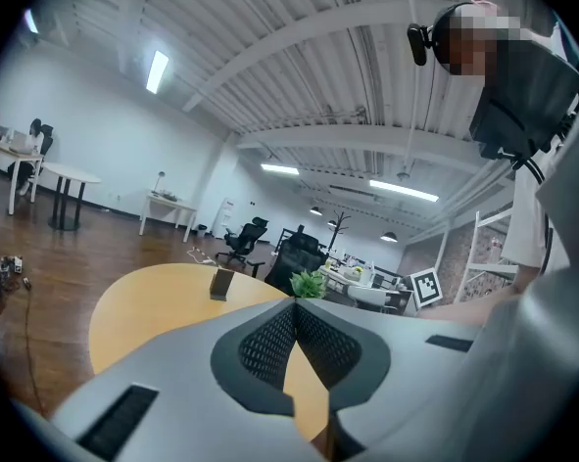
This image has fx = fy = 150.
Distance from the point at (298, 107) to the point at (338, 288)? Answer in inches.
roughly 163.5 in
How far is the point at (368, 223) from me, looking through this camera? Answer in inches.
194.7 in.
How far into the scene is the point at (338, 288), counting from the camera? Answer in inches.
I'd estimate 146.0 in.
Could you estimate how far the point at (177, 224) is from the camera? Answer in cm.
Estimated at 336.8 cm.
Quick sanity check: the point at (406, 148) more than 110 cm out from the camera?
Yes
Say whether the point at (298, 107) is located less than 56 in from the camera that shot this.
No
